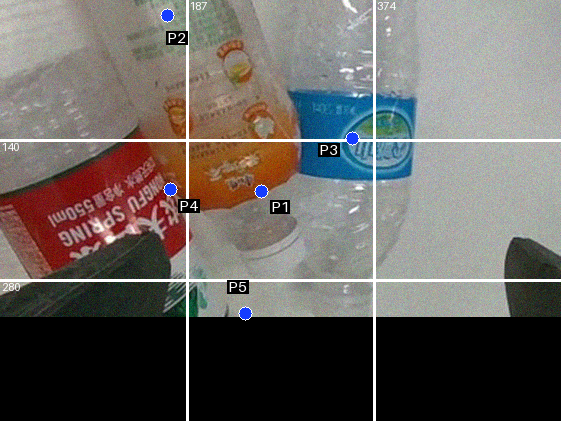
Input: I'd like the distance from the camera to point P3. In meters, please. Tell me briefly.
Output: It's roughly 0.289 m from the lens.
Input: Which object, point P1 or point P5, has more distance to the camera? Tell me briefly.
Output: Point P5 is deeper.
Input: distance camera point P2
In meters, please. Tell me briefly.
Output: About 0.244 m.
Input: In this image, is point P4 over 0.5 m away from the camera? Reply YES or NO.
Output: NO.
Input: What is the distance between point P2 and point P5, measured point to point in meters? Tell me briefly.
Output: About 0.171 m.
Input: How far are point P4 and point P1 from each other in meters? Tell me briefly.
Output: approx 0.039 m
